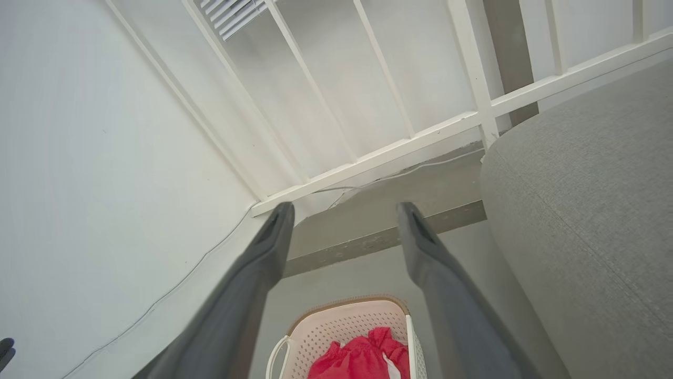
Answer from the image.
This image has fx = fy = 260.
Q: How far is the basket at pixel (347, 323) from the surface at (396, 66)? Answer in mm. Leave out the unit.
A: 802
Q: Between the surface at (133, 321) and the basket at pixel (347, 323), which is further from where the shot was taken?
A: surface at (133, 321)
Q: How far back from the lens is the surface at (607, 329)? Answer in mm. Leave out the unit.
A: 199
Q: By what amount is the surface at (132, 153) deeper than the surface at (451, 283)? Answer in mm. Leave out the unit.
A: 686
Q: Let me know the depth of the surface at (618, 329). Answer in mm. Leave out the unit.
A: 189
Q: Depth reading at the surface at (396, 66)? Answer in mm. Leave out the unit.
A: 884
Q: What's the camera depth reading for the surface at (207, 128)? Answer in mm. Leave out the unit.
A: 823
